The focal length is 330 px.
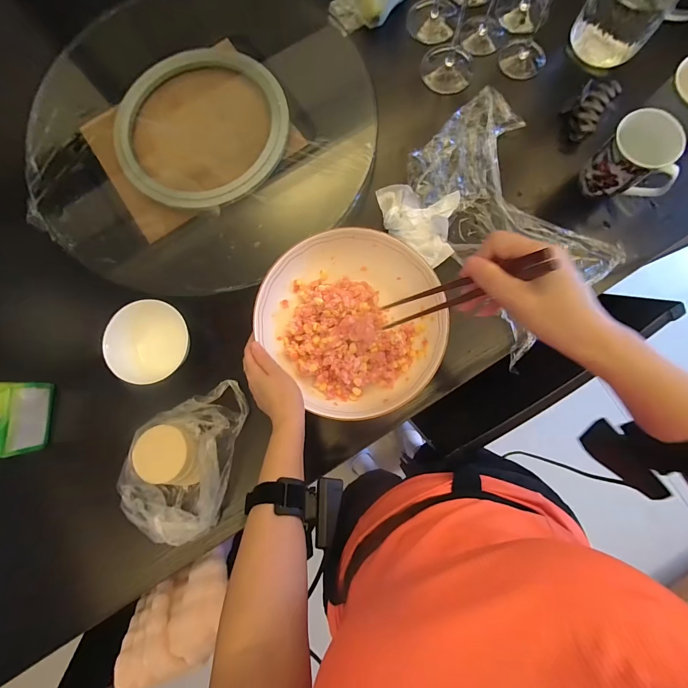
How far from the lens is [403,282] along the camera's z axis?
495 mm

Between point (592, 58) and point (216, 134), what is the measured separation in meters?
0.68

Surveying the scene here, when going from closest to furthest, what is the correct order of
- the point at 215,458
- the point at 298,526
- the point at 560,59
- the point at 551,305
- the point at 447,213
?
the point at 551,305, the point at 298,526, the point at 215,458, the point at 447,213, the point at 560,59

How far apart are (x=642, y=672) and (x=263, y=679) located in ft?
0.74

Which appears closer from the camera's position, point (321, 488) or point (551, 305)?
point (551, 305)

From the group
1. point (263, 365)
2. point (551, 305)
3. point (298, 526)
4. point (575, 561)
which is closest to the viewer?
point (575, 561)

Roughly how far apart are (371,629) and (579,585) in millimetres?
118

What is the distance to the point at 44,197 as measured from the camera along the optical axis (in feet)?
1.81

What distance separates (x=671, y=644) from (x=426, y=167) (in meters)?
0.58

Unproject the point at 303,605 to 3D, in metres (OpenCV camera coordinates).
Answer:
(-0.036, 0.231, 0.293)

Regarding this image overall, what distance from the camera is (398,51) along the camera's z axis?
0.63m

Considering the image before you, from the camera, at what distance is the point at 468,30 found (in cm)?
64.0

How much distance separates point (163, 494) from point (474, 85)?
0.93 m

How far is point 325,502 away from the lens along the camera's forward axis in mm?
367

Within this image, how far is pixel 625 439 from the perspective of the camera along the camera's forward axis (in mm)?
284

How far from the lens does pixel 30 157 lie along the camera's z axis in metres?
0.56

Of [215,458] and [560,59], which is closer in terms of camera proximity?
[215,458]

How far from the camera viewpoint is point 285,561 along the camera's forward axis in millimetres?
301

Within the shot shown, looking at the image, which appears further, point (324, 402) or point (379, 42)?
point (379, 42)

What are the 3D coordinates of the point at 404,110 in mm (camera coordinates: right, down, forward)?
(123, -472, 670)

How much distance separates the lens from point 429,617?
7.34 inches

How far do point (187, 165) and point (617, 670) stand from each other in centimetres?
72.6

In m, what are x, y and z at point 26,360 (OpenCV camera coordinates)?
(-0.902, 0.047, 0.941)
